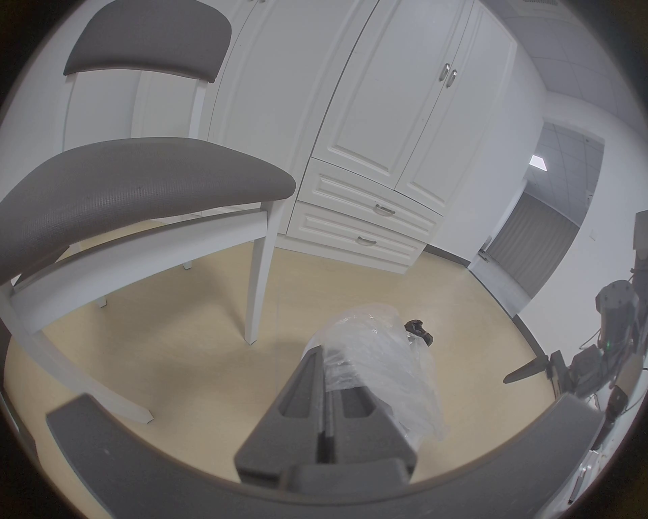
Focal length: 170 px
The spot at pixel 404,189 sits 73.3 cm from the camera.
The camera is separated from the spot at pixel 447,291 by 116.4 cm.
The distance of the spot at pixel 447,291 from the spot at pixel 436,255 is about 76.4 cm.
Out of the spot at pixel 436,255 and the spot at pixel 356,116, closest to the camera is the spot at pixel 356,116.
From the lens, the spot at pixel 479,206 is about 146.4 cm away.
